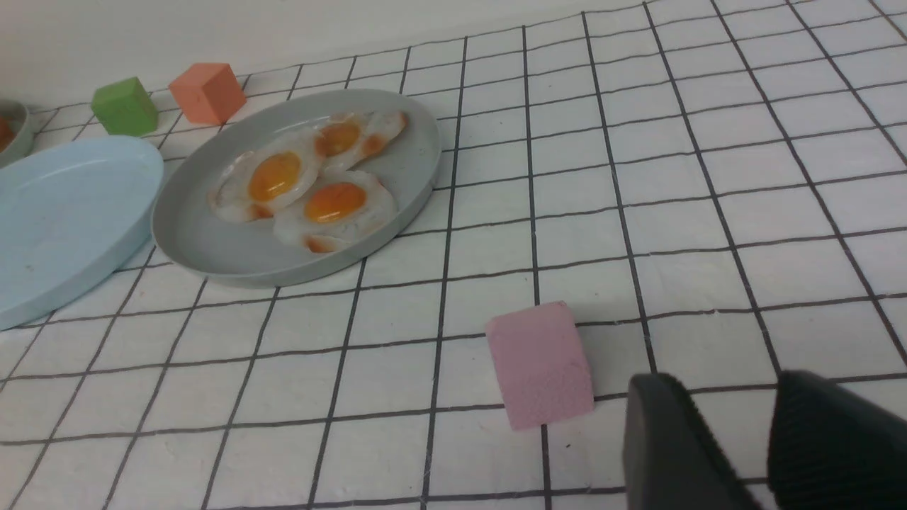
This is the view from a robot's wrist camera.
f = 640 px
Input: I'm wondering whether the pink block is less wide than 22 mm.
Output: No
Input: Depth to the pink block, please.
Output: About 247 mm
